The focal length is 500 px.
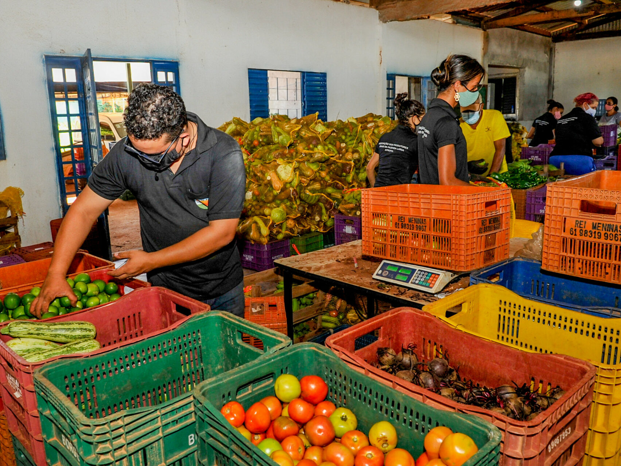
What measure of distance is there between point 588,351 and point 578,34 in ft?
67.6

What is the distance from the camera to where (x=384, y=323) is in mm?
2087

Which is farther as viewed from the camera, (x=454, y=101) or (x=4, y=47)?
(x=4, y=47)

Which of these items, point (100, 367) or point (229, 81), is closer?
point (100, 367)

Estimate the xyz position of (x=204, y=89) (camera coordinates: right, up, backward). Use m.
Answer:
(-1.88, 2.55, -8.74)

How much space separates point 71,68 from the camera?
23.8 feet

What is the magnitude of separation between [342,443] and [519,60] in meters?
19.2

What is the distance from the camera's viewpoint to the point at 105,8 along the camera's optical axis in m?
7.34

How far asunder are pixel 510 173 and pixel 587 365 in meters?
5.71

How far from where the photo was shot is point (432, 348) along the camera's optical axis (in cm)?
211

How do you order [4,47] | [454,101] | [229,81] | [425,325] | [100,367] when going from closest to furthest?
[100,367]
[425,325]
[454,101]
[4,47]
[229,81]

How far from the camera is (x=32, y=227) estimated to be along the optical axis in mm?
7022

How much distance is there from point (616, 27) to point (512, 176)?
15.5 metres

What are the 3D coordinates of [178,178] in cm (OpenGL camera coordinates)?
(-68, 28, -255)

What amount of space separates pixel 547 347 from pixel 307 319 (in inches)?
99.6

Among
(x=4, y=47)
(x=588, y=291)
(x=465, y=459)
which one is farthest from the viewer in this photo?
(x=4, y=47)

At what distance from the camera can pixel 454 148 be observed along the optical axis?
3.46m

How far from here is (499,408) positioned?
1.69 m

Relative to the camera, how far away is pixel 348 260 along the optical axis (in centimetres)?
360

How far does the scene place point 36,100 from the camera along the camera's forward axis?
682 cm

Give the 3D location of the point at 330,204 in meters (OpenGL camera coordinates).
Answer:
(0.26, 0.38, -6.45)

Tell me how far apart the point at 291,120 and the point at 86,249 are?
3.34 m

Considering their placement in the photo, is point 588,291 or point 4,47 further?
point 4,47
